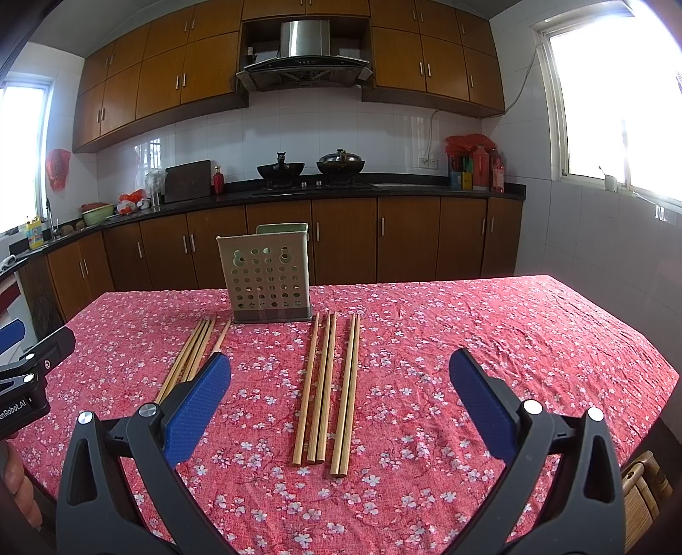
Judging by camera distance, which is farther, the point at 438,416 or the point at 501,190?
the point at 501,190

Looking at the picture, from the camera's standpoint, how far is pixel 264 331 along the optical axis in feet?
1.279

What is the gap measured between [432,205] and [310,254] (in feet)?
2.667

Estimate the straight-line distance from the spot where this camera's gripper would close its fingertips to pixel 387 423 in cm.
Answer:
15.2

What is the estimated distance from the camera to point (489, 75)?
140.6cm

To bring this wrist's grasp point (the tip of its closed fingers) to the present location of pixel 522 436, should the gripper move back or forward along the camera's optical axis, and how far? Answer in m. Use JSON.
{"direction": "back", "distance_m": 0.077}

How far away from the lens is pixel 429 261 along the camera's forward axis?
1679mm

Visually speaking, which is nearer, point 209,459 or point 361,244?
point 209,459

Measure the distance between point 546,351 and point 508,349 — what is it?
0.070m

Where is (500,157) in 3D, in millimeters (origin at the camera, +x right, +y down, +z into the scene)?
(1254, -944, 1637)

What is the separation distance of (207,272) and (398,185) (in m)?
1.561

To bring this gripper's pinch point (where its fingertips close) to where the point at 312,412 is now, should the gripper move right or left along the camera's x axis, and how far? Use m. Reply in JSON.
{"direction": "left", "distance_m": 0.030}

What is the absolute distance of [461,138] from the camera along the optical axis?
1.843 meters

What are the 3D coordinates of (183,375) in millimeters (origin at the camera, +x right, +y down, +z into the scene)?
(-202, 125, 277)

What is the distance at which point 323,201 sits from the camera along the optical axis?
1460mm

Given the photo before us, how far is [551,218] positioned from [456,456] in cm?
187.2

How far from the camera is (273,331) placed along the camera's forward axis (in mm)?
388

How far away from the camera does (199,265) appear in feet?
4.861

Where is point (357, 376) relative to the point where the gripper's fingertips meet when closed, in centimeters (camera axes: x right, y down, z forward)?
(1.9, 8.0, 16.6)

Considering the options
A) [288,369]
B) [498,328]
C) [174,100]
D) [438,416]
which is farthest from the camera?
[174,100]

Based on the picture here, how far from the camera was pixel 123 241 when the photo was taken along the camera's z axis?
52.85 inches

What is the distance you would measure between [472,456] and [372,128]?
84.87 inches

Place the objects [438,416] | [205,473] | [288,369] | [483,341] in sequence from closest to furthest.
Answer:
1. [205,473]
2. [438,416]
3. [288,369]
4. [483,341]

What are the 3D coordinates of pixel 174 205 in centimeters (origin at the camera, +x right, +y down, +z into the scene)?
(-115.3, -50.0, 152.3)

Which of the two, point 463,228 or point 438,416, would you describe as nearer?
point 438,416

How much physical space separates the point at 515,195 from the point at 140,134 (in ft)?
10.295

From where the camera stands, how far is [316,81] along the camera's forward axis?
1.559 meters
